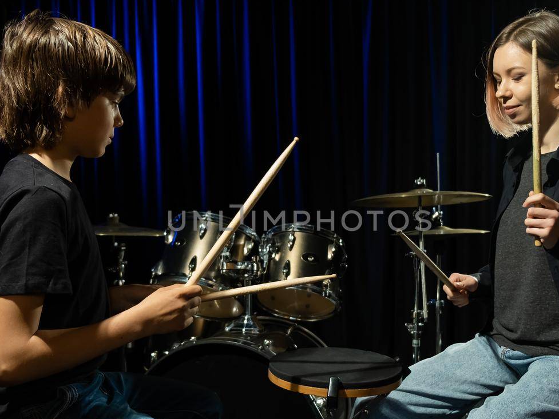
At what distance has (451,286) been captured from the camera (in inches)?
62.0

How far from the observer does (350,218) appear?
370 centimetres

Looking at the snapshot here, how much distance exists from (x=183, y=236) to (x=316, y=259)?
0.62 metres

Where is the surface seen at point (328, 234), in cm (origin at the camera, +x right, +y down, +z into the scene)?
(22, 11, 271)

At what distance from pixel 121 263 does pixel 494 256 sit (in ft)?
7.41

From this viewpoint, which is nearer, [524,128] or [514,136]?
[524,128]

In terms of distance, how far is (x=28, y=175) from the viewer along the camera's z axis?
1068 millimetres

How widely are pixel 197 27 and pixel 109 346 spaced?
129 inches

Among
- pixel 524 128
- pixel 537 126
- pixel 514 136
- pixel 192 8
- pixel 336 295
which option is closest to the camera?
pixel 537 126

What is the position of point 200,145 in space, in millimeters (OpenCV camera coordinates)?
(-516, -420, 3961)

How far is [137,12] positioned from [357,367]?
3.30m

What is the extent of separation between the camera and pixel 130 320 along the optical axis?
1.04 meters

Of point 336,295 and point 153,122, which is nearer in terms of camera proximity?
point 336,295

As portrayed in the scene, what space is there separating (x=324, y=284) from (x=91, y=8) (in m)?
2.85

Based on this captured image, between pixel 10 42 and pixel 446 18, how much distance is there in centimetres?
286

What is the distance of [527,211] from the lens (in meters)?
1.40

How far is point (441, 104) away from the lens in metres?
3.50

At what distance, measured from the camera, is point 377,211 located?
3.65 metres

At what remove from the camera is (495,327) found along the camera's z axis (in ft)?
4.94

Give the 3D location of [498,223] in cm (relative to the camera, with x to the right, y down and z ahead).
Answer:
(58, 4, 157)

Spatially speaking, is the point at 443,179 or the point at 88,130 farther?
the point at 443,179

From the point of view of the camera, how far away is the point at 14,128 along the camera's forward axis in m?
1.17

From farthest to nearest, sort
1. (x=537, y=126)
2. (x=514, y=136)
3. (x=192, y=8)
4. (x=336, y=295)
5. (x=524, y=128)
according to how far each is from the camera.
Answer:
1. (x=192, y=8)
2. (x=514, y=136)
3. (x=336, y=295)
4. (x=524, y=128)
5. (x=537, y=126)
